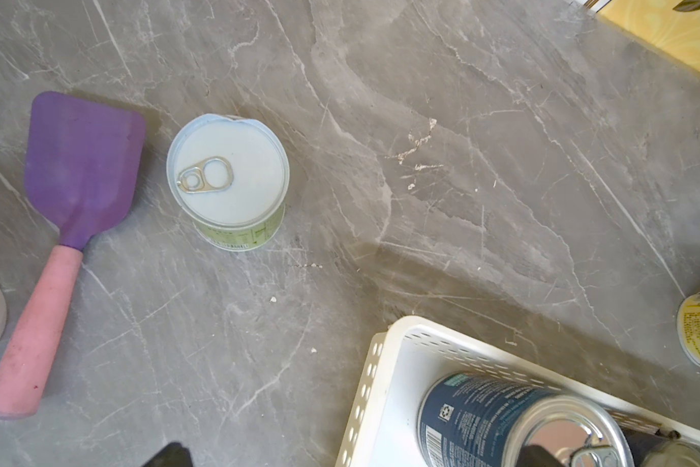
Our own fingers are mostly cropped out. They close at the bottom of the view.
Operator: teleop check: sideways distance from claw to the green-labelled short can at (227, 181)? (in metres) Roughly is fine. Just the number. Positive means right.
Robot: -0.08
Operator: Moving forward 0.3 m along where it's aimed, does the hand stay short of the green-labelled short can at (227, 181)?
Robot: no
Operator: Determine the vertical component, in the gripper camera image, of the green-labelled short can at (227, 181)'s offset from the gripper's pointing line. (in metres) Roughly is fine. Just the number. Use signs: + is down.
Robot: -0.04
